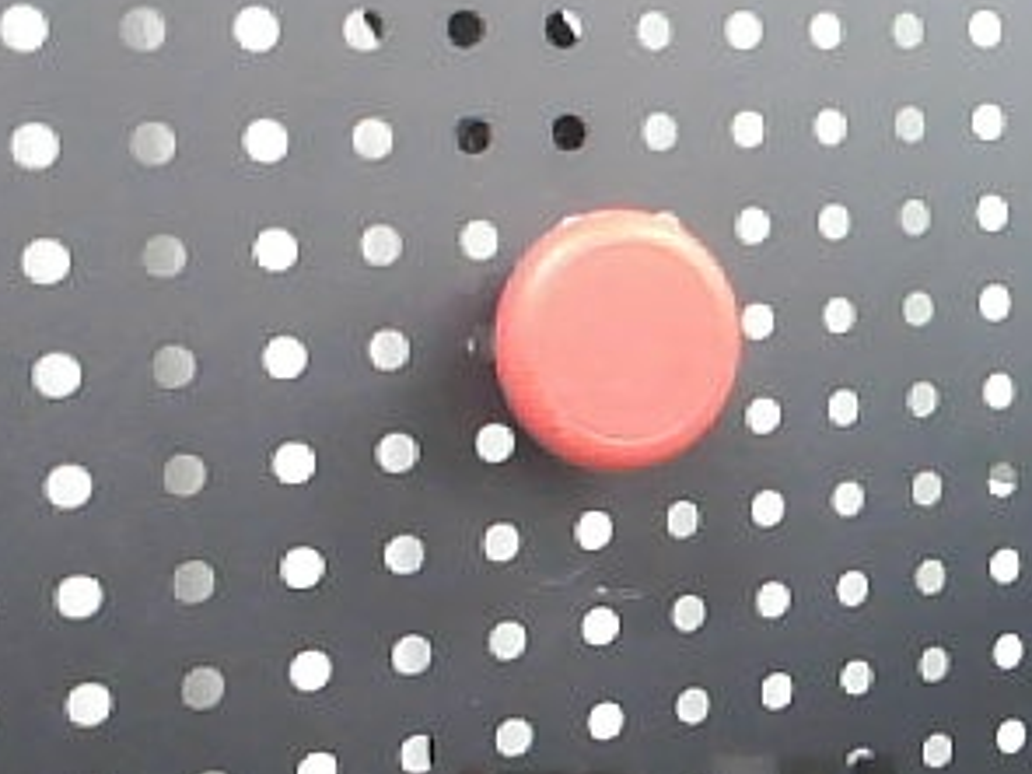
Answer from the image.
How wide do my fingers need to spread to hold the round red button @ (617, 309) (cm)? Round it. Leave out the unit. 4
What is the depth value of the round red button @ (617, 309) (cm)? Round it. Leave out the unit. 26
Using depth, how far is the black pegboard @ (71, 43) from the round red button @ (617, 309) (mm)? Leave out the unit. 84
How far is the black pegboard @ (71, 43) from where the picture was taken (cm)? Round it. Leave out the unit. 24
